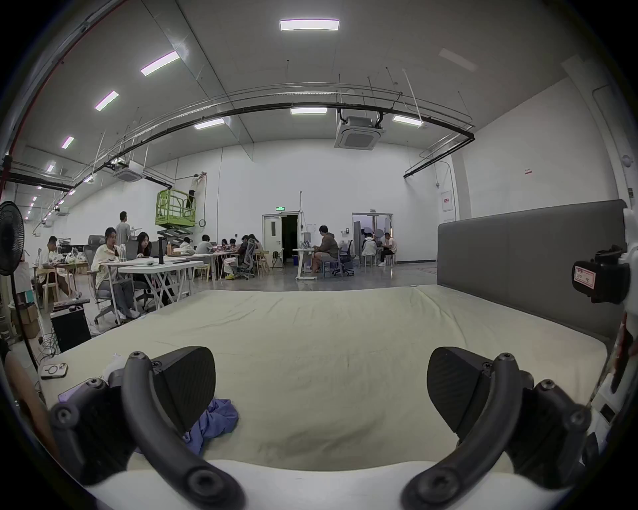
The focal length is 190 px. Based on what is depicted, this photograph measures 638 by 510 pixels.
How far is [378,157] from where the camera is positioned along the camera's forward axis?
6.99 meters

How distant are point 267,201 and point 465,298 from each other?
7066 millimetres

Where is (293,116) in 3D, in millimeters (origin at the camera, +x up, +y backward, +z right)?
(4759, -5279, -878)

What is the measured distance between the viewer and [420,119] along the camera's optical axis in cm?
300.0

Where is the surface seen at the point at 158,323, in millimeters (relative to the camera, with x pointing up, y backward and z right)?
(-323, -642, -763)

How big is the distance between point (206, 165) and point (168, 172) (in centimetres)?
224.1

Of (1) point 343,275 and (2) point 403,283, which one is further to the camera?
(1) point 343,275

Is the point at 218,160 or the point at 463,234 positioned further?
the point at 218,160

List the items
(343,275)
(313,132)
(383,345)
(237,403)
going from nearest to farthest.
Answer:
(237,403), (383,345), (343,275), (313,132)

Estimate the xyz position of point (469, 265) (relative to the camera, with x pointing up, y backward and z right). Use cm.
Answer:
(-6.7, -100.0, 99.1)

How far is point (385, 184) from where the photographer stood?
23.217 ft

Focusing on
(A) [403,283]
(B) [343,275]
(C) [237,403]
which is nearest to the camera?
(C) [237,403]

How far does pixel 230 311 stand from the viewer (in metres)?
0.93

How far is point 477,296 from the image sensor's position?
90.6 cm

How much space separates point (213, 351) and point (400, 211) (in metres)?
7.89

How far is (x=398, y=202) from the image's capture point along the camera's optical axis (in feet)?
23.43

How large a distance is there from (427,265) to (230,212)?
26.071ft

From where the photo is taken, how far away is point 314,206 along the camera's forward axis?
276.81 inches

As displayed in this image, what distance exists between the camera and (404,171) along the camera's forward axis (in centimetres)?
704.2

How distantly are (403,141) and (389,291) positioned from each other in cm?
795.5

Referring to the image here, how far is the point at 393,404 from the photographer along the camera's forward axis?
30.7cm

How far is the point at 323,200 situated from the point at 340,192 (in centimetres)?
72.2

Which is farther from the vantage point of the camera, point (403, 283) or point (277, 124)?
point (277, 124)
